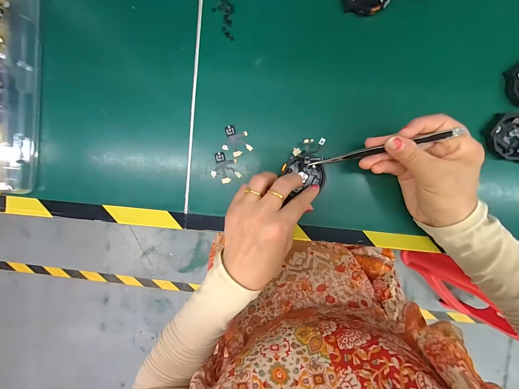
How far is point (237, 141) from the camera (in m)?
0.265
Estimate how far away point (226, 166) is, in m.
0.267
